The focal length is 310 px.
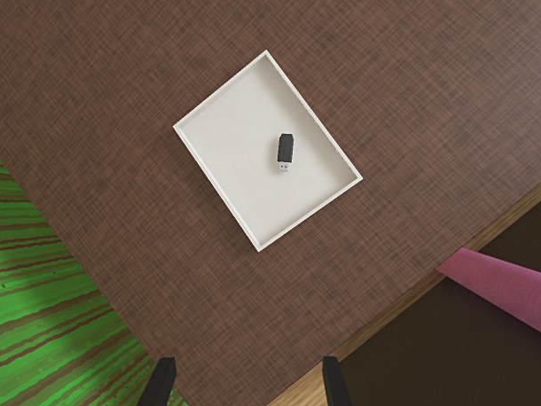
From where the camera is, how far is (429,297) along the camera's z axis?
903 mm

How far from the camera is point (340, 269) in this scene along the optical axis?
0.39m

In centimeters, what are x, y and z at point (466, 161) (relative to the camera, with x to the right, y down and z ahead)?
(23.4, -5.0, 36.8)

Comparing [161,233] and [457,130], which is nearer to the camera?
[457,130]

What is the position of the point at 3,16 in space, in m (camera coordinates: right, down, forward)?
(-0.427, -0.299, 0.491)

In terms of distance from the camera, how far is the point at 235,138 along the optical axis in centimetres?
41.7

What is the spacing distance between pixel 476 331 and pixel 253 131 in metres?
0.62

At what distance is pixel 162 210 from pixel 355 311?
29.6 cm

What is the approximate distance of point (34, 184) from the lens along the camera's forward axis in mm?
479

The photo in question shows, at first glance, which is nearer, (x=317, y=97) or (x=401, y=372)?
(x=317, y=97)

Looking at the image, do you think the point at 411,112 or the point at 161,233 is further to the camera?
the point at 161,233

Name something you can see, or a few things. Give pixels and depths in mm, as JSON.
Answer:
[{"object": "plug", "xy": [285, 152], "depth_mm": 396}, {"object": "tray", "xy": [250, 151], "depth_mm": 413}]

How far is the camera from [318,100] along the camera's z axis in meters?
0.40

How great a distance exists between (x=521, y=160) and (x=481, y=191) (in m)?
0.06

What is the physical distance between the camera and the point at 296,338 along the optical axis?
40.3 centimetres

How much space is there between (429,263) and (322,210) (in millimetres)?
145

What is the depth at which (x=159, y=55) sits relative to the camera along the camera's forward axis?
1.447 feet

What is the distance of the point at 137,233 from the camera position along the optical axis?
0.45 metres
